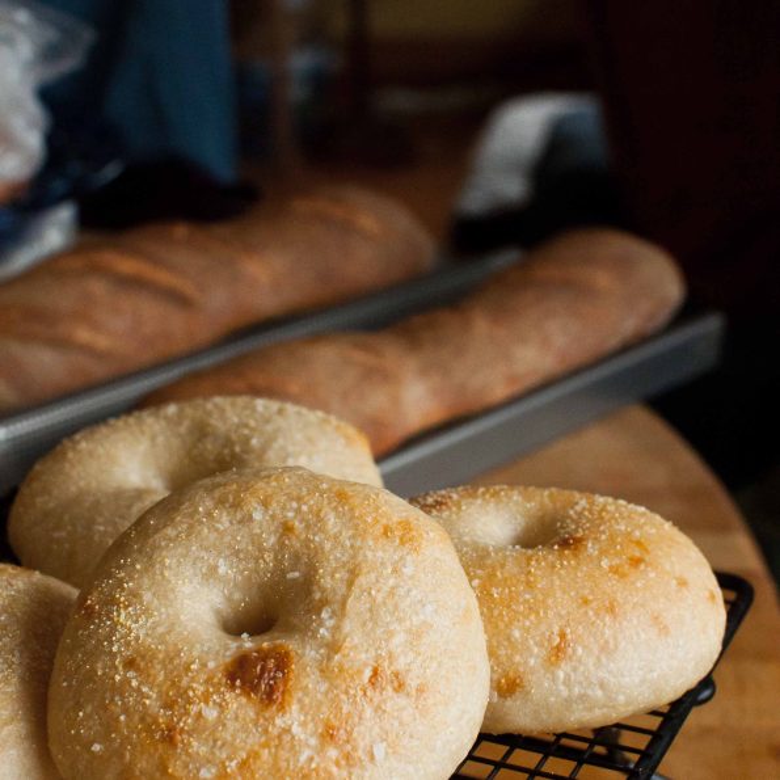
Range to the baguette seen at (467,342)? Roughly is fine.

Around 738 millimetres

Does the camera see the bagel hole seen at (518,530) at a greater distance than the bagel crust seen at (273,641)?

Yes

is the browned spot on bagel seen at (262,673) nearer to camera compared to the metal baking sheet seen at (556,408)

Yes

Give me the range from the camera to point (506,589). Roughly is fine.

Around 449 millimetres

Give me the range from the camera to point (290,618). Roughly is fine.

Around 411 millimetres

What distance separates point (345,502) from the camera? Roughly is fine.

Around 424 millimetres

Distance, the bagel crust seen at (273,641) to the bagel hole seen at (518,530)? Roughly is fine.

Around 101 millimetres

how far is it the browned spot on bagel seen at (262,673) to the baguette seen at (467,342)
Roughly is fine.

Around 357 millimetres

